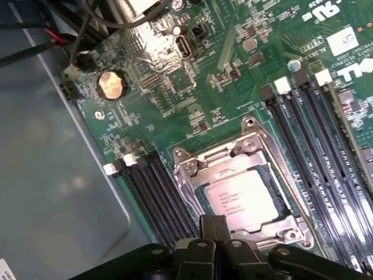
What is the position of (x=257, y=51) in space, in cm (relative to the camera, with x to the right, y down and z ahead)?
(4.3, -5.4, 16.7)

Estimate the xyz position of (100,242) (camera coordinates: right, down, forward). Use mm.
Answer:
(-61, 72, 196)

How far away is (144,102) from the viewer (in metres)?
0.20

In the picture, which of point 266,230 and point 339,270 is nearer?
point 339,270

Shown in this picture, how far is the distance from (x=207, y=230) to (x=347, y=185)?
0.331 feet

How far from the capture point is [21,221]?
155 mm

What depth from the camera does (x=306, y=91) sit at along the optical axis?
157 mm

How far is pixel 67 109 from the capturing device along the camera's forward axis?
21.7 centimetres

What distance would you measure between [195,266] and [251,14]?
141 millimetres

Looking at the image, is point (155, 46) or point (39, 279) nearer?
point (39, 279)

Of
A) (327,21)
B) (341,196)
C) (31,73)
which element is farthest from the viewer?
(31,73)

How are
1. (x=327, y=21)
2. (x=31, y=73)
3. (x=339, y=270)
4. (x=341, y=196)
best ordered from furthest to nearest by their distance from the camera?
(x=31, y=73)
(x=341, y=196)
(x=327, y=21)
(x=339, y=270)

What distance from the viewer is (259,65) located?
0.551ft

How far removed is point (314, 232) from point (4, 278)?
184 millimetres

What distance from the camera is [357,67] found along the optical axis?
151 millimetres

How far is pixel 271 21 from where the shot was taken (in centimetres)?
15.9

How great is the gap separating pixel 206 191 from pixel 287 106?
8.0cm

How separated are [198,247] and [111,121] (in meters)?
0.14

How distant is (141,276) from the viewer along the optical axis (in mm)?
94

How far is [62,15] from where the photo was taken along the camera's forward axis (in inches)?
8.07

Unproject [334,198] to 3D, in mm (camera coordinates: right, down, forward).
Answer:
(94, 37, 173)

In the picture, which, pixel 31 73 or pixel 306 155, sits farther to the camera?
pixel 31 73

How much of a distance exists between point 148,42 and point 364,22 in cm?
12.9
